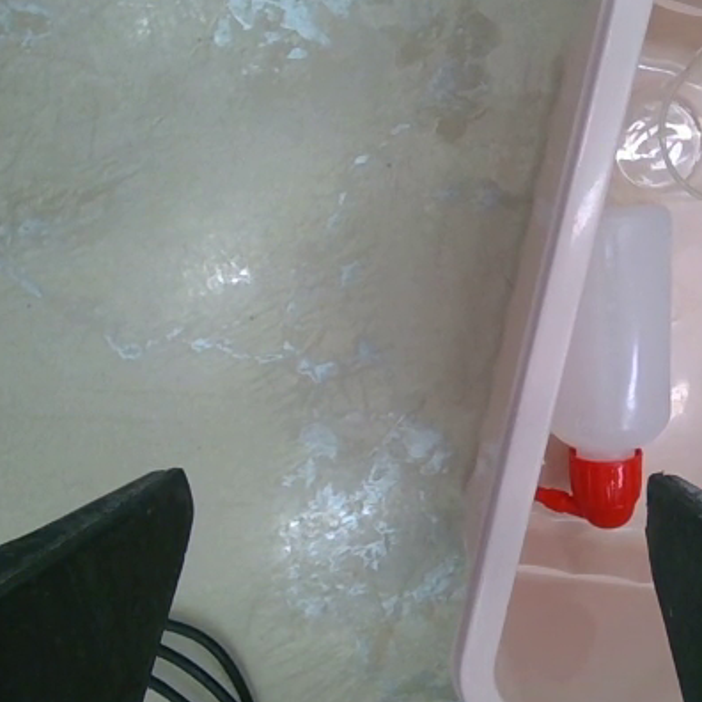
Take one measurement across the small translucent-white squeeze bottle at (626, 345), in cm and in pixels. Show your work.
Physical span ≈ 14.8 cm
Edges: (587, 520), (659, 206)
Span in the image = √((659 - 587)² + (520 - 206)²) = 322 px
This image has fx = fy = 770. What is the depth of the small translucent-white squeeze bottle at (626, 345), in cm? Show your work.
Distance = focal length · physical span / span in the image = 770 · 14.8 / 322 = 35.4 cm
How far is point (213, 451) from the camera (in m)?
0.366
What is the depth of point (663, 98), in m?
0.364
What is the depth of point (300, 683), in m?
0.397
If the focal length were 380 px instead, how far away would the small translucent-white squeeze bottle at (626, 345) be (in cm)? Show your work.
Distance = focal length · physical span / span in the image = 380 · 14.8 / 322 = 17.5 cm
